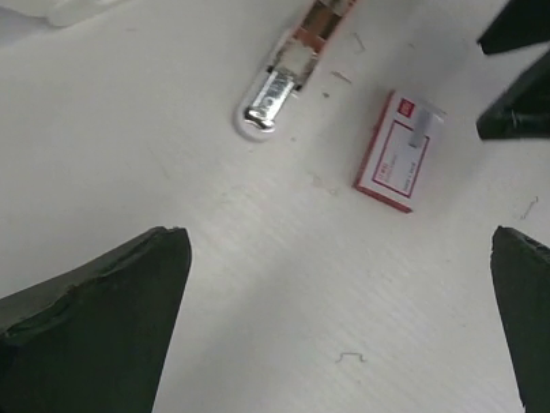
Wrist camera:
camera-to-point <48, 100> distance (inches) = 11.4
point <202, 391> ↔ point <353, 229> distance (inches) = 4.8
point <353, 229> vs point <507, 100> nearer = point <507, 100>
point <392, 142> camera depth (inches) = 12.6
